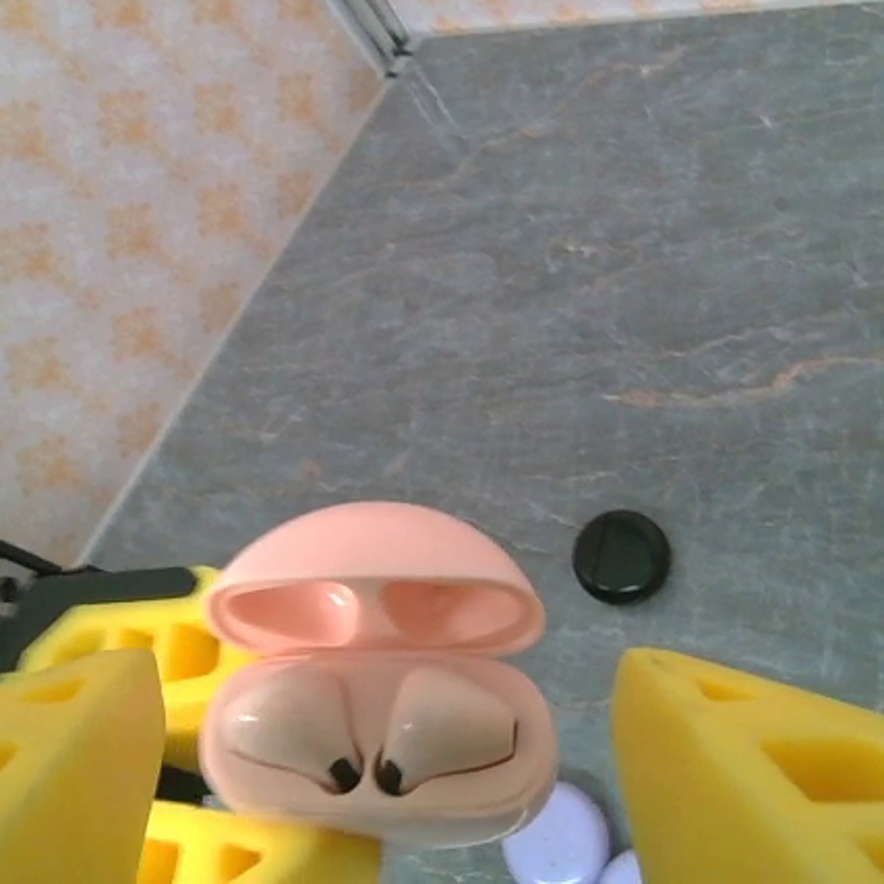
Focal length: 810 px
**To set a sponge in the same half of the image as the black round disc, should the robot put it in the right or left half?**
Right.

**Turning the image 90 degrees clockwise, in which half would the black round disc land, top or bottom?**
Bottom.

